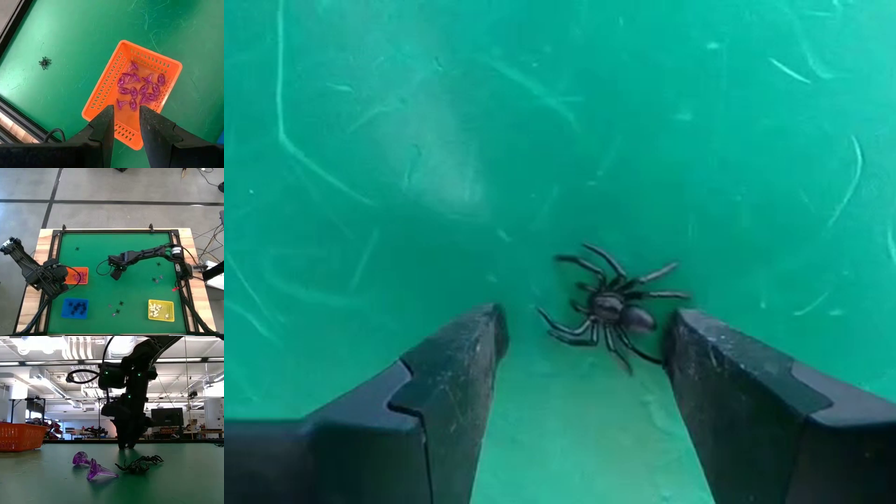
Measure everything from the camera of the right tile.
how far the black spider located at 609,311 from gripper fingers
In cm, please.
1.2 centimetres.
